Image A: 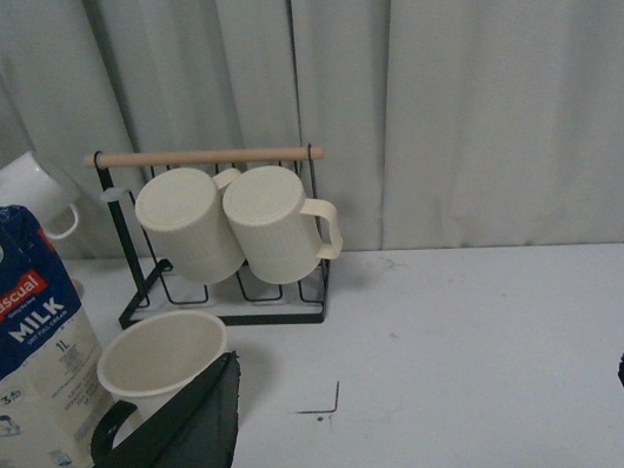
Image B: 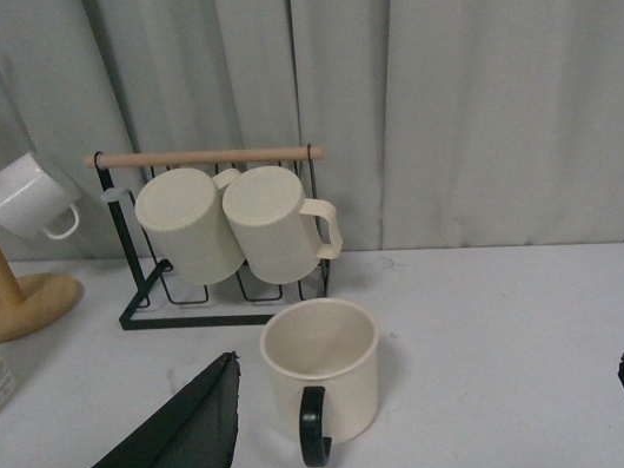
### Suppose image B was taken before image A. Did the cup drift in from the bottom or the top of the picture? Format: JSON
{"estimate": "the bottom"}

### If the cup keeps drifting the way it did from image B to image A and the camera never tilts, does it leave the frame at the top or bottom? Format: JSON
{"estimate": "top"}

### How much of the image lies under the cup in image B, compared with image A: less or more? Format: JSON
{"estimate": "less"}

